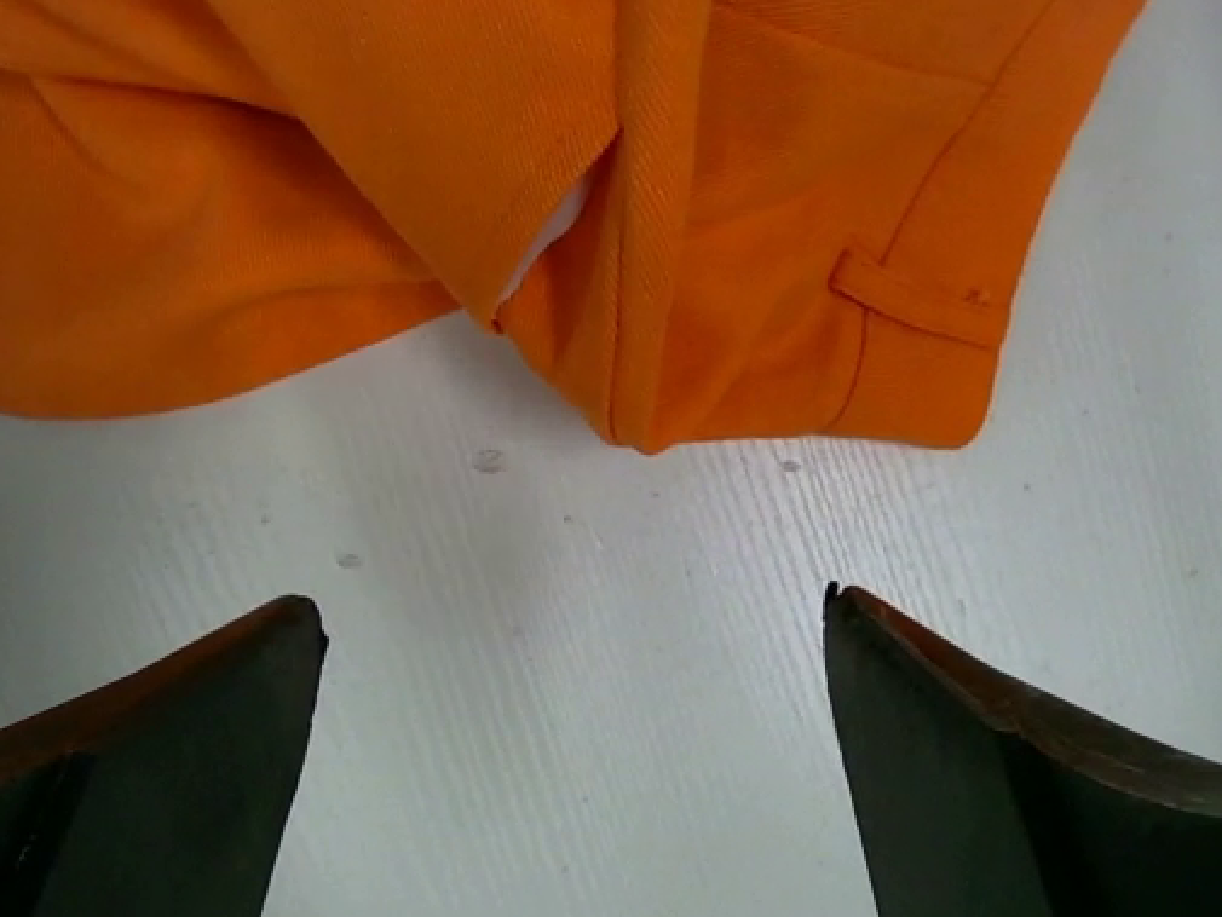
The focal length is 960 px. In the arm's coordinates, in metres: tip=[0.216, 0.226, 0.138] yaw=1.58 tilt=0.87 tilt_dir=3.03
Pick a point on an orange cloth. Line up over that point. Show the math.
Orange cloth: pixel (168, 156)
Spot straight below the gripper: (534, 556)
Offset right in the picture ≈ -0.086 m
Offset up in the picture ≈ 0.099 m
Picture right, in the arm's axes = (cos(yaw), sin(yaw)) = (cos(1.58), sin(1.58)) = (-0.009, 1.000)
Picture up, in the arm's axes = (-sin(yaw), cos(yaw)) = (-1.000, -0.009)
Move = offset right × picture right + offset up × picture up = -0.086 × (-0.009, 1.000) + 0.099 × (-1.000, -0.009) = (-0.098, -0.087) m
New position = tip + move = (0.216, 0.226) + (-0.098, -0.087) = (0.118, 0.139) m
Length of the move = √((-0.098)² + (-0.087)²) = 0.131 m
Lined up to begin with (within 0.02 m)? 0.131 ≥ 0.02, so no
